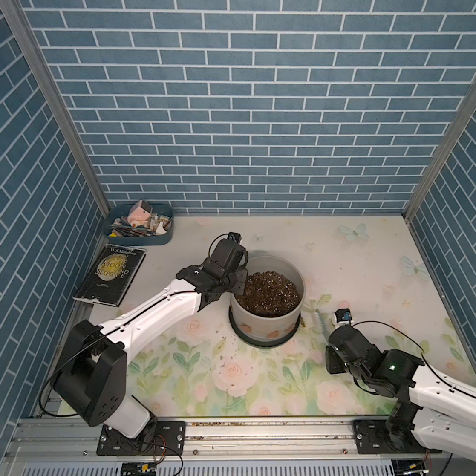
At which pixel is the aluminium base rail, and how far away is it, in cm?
(216, 457), 73.1 cm
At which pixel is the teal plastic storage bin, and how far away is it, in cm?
(159, 230), 111.6 cm
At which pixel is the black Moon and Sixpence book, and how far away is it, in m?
(108, 279), 1.018 m
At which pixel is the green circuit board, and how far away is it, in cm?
(130, 470), 73.3 cm
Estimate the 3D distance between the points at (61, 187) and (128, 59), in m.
0.426
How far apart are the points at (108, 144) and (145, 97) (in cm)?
22.0
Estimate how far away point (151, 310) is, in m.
0.516
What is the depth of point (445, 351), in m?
0.898
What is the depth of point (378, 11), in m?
0.752
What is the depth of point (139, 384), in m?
0.835
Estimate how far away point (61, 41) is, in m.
0.803
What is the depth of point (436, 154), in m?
1.057
